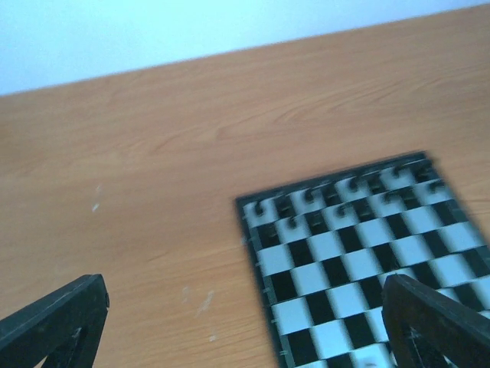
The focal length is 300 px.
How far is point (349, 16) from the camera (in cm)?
57.1
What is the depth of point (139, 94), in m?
0.538
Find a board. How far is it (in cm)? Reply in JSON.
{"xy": [325, 238], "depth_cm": 36.6}
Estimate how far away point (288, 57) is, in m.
0.559
